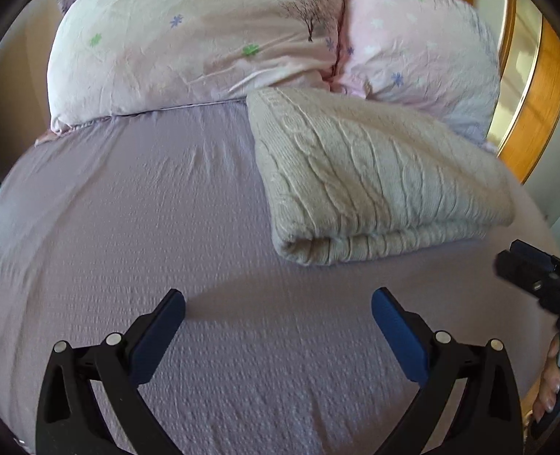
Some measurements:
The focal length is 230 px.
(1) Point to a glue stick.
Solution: Not found.
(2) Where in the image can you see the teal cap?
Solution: Not in the image.
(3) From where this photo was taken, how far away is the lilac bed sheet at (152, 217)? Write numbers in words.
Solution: One hundred fifty-five millimetres.
